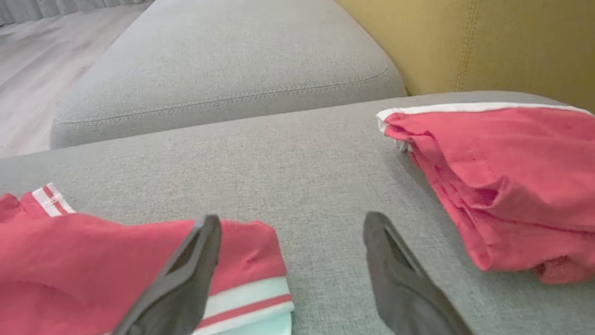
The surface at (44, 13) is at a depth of 127.6 inches.
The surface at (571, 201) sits 6.4 inches from the camera.
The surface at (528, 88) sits 19.8 inches from the camera.
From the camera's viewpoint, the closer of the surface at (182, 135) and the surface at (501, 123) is the surface at (501, 123).
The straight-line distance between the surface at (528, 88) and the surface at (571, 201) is 16.2 inches.
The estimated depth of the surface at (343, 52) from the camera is 22.6 inches.
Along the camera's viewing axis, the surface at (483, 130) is 8.5 inches out.
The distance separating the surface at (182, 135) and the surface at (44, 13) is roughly 152.7 inches.
